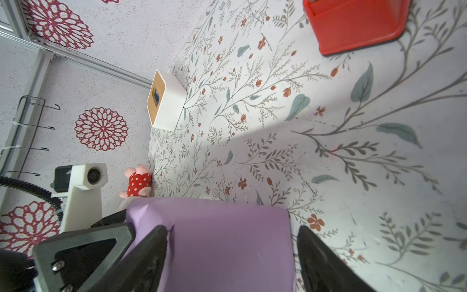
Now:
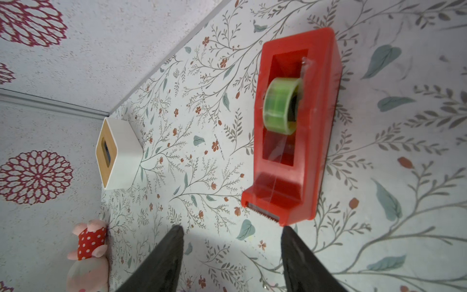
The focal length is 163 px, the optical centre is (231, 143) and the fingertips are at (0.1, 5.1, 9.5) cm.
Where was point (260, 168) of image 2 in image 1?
out of view
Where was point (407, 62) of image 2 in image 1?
out of view
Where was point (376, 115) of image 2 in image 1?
out of view
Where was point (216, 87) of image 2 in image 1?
out of view
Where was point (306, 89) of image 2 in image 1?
out of view
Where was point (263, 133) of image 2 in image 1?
out of view
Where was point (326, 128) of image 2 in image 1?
out of view
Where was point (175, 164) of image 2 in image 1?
[218, 86]
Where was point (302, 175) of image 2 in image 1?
out of view
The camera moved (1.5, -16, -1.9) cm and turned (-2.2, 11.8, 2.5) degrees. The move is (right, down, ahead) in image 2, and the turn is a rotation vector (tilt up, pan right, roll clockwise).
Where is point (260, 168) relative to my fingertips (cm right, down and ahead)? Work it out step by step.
Match in image 1: out of view, so can't triangulate
Estimated depth ≈ 15.9 cm
Right of the camera = (x - centre x) * depth / focal length = (260 - 231) * 15.9 / 163 = 2.8 cm
Down from the camera = (y - centre y) * depth / focal length = (168 - 143) * 15.9 / 163 = 2.4 cm
Offset = (right, down, depth) - fingertips = (2.8, 2.4, 15.9) - (0.1, 5.1, 9.5) = (2.7, -2.7, 6.4) cm
Would closing now pinch that exact spot? no
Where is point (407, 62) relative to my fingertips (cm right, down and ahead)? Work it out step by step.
Match in image 1: out of view, so can't triangulate
Estimated depth ≈ 14.0 cm
Right of the camera ≈ 15.1 cm
Down from the camera ≈ -6.5 cm
Offset = (right, down, depth) - fingertips = (15.1, -6.5, 14.0) - (0.1, 5.1, 9.5) = (15.0, -11.6, 4.5) cm
Would closing now pinch that exact spot? no
